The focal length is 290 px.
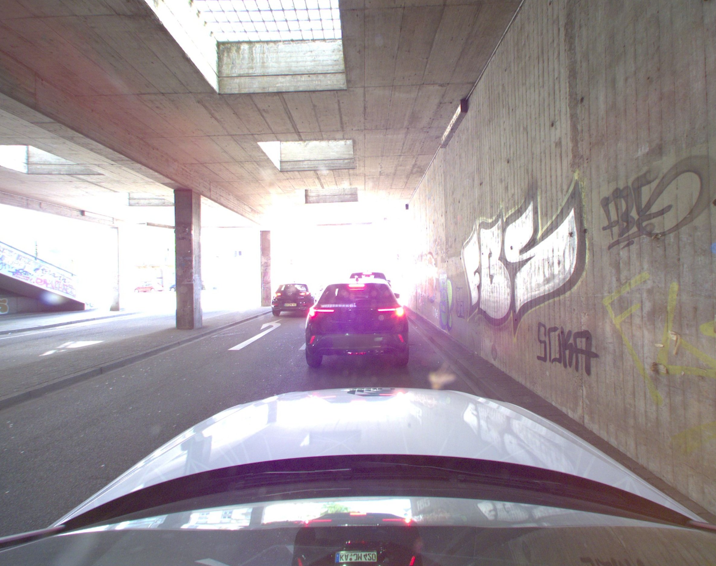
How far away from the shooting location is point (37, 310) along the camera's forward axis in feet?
51.1

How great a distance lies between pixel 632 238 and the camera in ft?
7.13

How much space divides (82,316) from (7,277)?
299cm

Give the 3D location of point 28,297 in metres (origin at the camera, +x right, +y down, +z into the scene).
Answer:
(-16.41, 0.71, 15.19)

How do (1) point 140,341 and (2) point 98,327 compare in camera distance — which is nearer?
(1) point 140,341

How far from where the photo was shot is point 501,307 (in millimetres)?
4392

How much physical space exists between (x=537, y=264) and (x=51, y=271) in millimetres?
19995

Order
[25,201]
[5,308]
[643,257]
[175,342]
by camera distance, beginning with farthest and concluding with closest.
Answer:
1. [5,308]
2. [25,201]
3. [175,342]
4. [643,257]

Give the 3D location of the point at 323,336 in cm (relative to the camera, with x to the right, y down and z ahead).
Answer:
(-54, 85, 474)

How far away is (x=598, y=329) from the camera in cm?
254

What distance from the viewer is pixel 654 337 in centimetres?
201

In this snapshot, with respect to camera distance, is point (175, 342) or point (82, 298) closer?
point (175, 342)

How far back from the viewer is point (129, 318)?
1358 centimetres

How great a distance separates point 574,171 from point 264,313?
40.2 feet

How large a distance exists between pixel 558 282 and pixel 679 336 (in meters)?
1.26

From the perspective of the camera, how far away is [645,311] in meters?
2.10

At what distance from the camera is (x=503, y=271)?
4.32 metres

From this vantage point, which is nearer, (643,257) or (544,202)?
(643,257)

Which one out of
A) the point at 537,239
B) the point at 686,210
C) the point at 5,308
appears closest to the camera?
the point at 686,210

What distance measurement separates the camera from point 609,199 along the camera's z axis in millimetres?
2357

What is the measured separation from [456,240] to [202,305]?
7.64 meters

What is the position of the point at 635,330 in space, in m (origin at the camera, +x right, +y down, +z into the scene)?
(2.13, 0.36, 2.17)

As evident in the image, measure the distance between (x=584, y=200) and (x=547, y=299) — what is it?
111 centimetres
